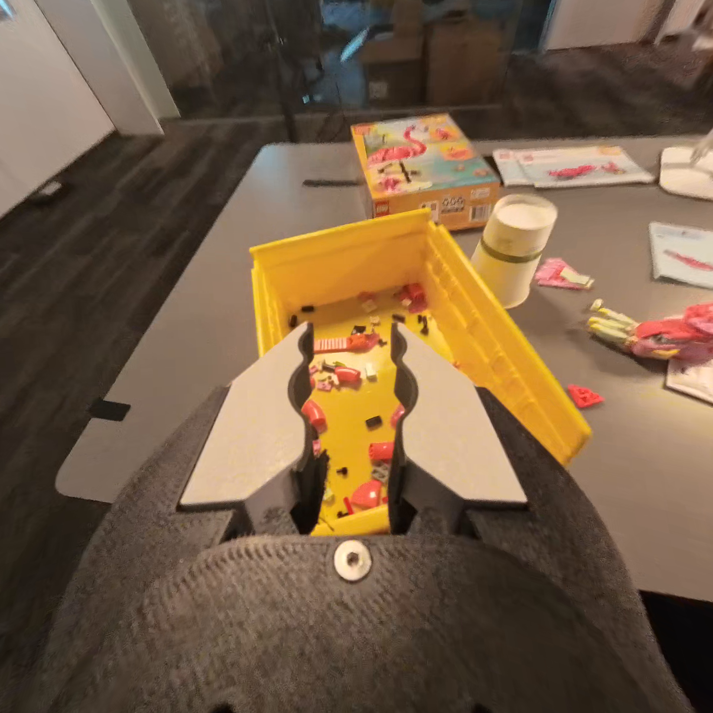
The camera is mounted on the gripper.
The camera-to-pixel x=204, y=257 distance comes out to 0.49m.
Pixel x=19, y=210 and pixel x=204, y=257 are 2.64m apart.
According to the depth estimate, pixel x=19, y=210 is 2.00m from the camera.
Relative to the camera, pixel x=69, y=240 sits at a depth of 1.76m.
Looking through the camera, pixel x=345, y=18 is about 3.18m away.
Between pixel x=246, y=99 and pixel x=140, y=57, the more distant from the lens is pixel x=246, y=99.
